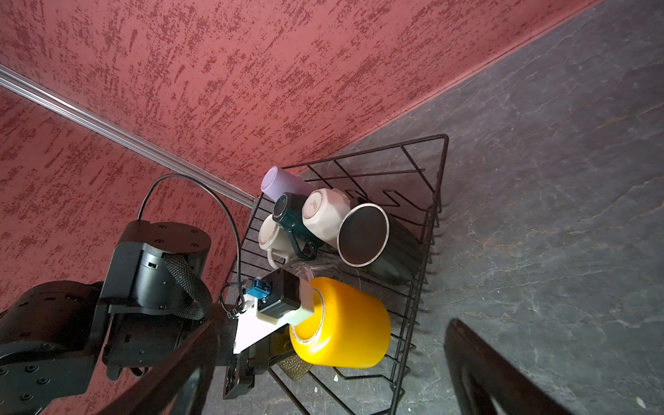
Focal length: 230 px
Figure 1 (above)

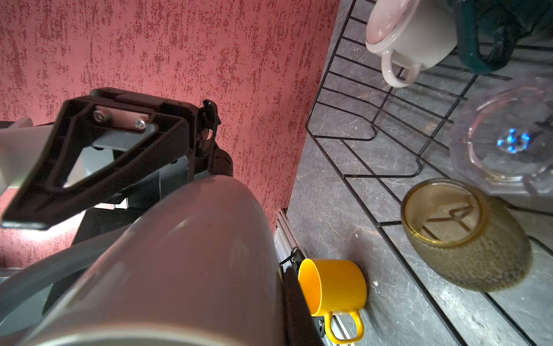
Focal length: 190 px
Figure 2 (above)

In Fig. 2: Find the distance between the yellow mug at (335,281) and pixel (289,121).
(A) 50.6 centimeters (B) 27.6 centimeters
A
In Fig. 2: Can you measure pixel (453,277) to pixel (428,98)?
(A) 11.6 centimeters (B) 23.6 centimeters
B
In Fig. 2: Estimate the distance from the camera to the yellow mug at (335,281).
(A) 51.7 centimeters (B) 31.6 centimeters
B
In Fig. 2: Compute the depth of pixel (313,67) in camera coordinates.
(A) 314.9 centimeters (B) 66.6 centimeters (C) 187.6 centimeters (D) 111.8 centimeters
B
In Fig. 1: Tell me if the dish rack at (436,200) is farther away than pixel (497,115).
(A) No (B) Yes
A
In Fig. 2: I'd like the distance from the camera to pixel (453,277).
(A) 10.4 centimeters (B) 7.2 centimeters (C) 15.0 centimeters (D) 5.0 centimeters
C
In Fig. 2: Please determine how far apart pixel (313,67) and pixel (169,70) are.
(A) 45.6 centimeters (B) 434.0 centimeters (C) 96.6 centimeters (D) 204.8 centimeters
A
